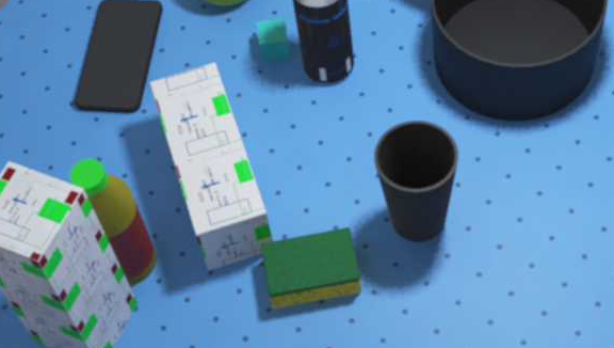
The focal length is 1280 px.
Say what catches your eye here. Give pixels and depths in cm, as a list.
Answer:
- pot (514, 25): 133.8 cm
- block (273, 40): 132.5 cm
- sponge (310, 268): 118.1 cm
- phone (118, 56): 136.0 cm

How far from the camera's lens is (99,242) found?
109.3cm

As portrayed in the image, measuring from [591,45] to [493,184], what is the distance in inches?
6.36

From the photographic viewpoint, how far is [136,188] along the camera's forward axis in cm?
128.1

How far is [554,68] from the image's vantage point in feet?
3.969

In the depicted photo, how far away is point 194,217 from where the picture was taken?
3.851ft

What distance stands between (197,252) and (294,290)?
0.119 metres

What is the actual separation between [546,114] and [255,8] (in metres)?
0.337

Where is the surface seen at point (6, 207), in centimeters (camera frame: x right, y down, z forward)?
(-24.1, 2.7, 103.0)

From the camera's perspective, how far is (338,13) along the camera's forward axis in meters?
1.233

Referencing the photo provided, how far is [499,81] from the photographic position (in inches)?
48.24

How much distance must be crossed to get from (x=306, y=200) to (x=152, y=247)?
0.156 m

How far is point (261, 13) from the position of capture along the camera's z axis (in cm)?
138.3

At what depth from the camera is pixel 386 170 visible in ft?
3.876

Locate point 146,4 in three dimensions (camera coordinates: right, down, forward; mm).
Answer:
(-174, -183, 1394)
